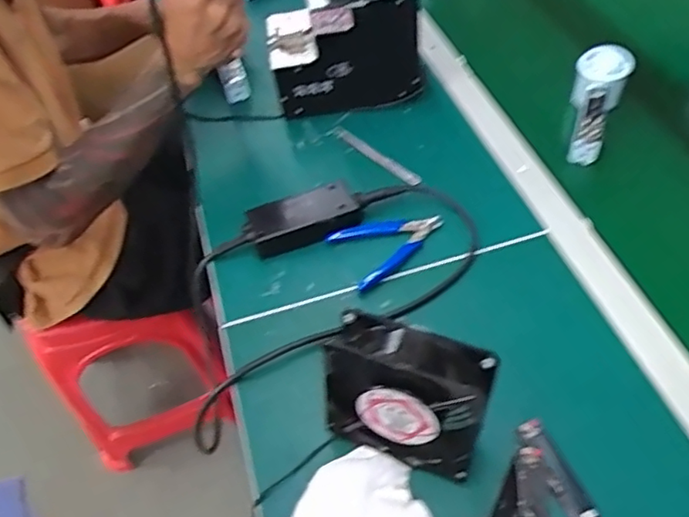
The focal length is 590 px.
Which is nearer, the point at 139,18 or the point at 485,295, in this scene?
the point at 485,295

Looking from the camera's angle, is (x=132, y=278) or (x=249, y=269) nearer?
(x=249, y=269)

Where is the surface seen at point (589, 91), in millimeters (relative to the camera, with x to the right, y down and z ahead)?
(294, -201, 705)

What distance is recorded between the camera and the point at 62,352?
1.016m

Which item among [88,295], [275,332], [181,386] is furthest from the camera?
[181,386]

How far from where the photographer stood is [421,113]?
779 millimetres

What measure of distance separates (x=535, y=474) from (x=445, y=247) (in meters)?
0.244

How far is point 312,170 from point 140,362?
0.885 meters

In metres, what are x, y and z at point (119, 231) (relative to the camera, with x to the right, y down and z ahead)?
(-0.312, -0.038, 0.822)

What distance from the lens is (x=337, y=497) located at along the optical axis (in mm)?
459

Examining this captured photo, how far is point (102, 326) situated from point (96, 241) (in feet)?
0.722

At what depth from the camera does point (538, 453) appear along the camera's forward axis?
461 mm

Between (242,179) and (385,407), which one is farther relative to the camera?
(242,179)

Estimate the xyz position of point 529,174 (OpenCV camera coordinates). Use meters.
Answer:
(0.216, -0.099, 0.685)

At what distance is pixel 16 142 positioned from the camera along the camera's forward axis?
1.943 ft

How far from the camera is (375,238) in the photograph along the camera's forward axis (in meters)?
0.627

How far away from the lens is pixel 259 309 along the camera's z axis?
59.1cm

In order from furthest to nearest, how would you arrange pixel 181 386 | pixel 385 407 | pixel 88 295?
pixel 181 386 → pixel 88 295 → pixel 385 407

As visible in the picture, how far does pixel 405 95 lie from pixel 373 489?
500 mm

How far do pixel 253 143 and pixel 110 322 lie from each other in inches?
16.94

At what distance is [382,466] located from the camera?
47.3 cm

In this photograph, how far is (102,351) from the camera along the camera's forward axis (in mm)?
1032

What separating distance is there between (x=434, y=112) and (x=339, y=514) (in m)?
0.519
